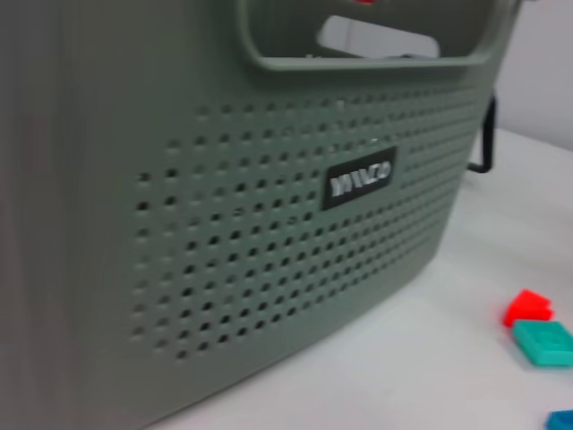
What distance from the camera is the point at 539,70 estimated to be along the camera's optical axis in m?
0.889

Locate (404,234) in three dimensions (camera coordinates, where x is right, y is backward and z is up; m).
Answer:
(0.074, -0.326, -0.009)

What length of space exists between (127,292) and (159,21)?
9.0cm

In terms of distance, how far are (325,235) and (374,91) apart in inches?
2.71

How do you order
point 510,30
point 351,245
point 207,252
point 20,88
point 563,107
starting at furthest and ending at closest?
point 563,107
point 510,30
point 351,245
point 207,252
point 20,88

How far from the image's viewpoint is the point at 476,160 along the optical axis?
66.3cm

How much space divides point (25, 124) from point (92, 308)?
0.066m

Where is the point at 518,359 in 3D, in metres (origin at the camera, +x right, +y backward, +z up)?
(0.142, -0.327, -0.084)

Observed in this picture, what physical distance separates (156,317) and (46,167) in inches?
2.90

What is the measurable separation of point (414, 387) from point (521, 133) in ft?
2.486

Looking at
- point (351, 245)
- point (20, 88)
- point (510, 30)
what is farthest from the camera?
point (510, 30)

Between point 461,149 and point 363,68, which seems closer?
point 363,68

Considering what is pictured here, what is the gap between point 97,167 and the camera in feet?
0.527

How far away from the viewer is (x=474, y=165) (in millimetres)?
599

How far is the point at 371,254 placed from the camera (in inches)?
11.81

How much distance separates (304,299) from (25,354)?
0.421 feet

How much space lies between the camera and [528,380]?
0.310 m

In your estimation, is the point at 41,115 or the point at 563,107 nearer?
the point at 41,115

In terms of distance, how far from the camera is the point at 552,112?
2.917 ft

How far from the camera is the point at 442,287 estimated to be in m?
0.392

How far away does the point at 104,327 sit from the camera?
0.188 meters

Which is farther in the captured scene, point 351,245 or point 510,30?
point 510,30

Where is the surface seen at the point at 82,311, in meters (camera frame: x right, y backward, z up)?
(-0.065, -0.179, -0.030)
